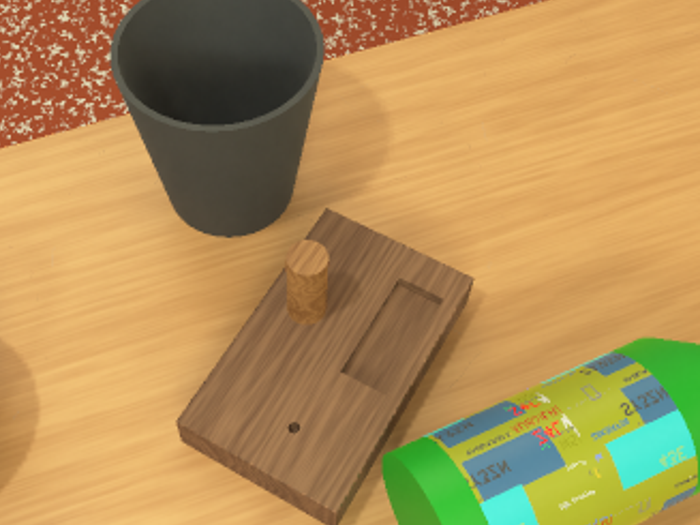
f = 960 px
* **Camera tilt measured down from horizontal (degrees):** 57 deg
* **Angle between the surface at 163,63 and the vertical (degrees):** 8 deg
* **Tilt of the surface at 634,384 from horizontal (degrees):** 16 deg
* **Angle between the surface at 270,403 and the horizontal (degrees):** 0 deg
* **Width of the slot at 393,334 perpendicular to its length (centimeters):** 2.1 cm
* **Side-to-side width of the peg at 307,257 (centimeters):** 1.7 cm
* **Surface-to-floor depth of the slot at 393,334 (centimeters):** 0.6 cm
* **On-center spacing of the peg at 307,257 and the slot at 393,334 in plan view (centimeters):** 3.8 cm
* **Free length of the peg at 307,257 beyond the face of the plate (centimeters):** 4.0 cm
